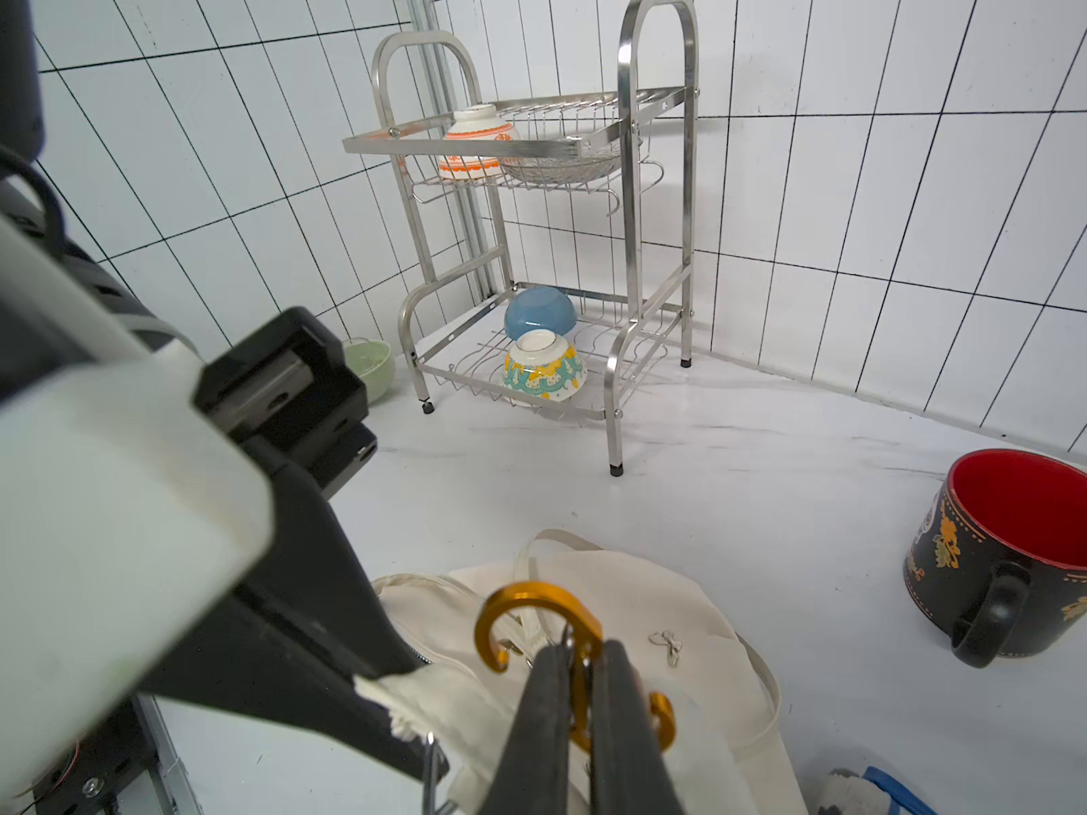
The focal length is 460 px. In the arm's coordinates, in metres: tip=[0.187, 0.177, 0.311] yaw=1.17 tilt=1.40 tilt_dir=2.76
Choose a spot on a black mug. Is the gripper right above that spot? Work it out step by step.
Black mug: at (1002, 550)
Going straight down, the gripper lands at: (581, 667)
Offset right in the image: about 0.260 m
Offset up in the image: about 0.145 m
Image right, in the arm's axes = (cos(yaw), sin(yaw)) = (cos(1.17), sin(1.17)) = (0.390, 0.921)
Image up, in the arm's axes = (-sin(yaw), cos(yaw)) = (-0.921, 0.390)
Move = offset right * image right + offset up * image up = 0.260 * (0.390, 0.921) + 0.145 * (-0.921, 0.390) = (-0.032, 0.296) m
Target = tip + move = (0.187, 0.177) + (-0.032, 0.296) = (0.155, 0.473) m
Distance to move = sqrt((-0.032)^2 + 0.296^2) = 0.298 m
Lined up (within 0.02 m)? 0.298 >= 0.02, so no
